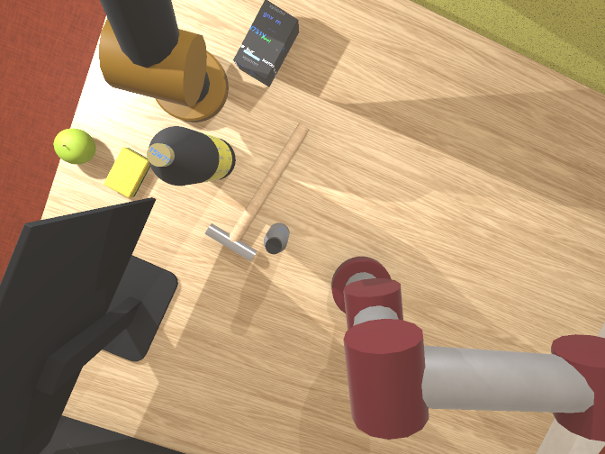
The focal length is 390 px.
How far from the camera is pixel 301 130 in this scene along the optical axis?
31.50 inches

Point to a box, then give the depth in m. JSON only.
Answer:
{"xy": [266, 43], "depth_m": 0.733}

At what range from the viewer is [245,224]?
0.83 meters

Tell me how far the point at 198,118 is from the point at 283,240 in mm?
294

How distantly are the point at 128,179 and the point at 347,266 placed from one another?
0.48m

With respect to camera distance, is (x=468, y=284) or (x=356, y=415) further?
(x=468, y=284)

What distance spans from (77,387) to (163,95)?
69.5 centimetres

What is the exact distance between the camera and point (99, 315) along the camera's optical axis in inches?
29.37

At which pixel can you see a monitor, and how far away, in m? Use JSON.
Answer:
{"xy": [56, 327], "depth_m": 0.589}

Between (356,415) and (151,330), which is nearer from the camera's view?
(356,415)

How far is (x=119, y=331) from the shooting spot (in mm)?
820

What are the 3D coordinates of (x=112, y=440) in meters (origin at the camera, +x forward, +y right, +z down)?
(0.910, -0.417, 0.472)

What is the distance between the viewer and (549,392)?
0.49 m

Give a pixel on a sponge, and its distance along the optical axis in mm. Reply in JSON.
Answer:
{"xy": [128, 172], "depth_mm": 817}

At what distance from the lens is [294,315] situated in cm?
88.7

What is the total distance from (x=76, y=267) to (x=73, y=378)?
0.33 metres

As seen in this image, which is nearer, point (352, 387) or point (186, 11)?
point (352, 387)

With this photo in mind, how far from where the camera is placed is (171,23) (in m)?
0.54

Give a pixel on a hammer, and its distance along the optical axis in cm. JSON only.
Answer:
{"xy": [257, 199], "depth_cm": 82.3}

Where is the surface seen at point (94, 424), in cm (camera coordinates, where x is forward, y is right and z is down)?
(93.2, -46.8, 44.6)

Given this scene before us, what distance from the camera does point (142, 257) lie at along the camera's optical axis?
871 millimetres
